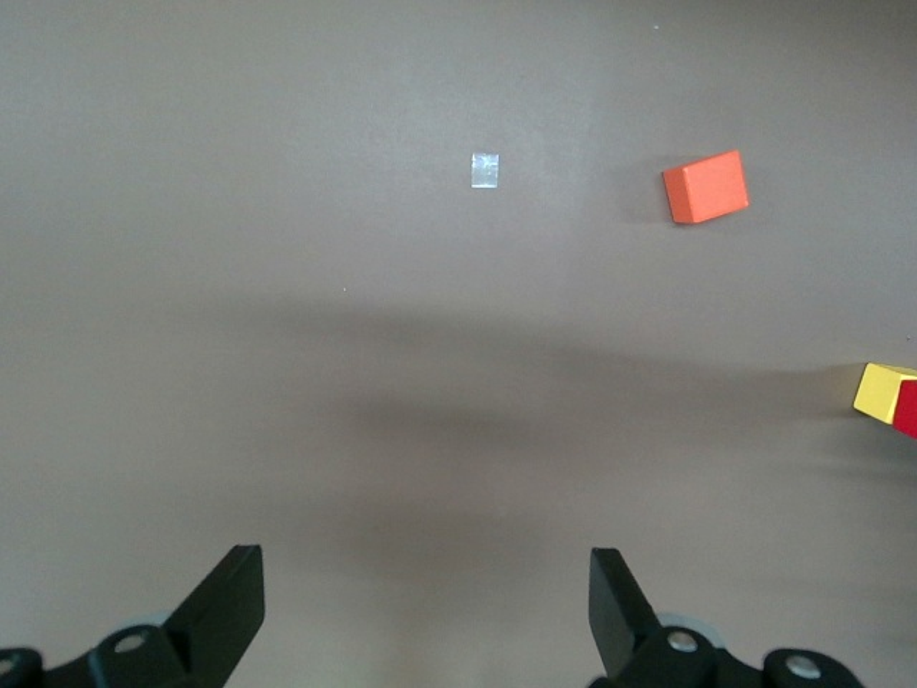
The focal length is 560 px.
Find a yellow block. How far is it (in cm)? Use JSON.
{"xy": [877, 394], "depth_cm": 54.2}
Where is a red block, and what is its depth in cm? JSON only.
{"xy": [705, 189], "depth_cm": 47.5}
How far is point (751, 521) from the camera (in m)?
0.598
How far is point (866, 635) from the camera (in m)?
0.632
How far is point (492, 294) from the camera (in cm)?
54.0
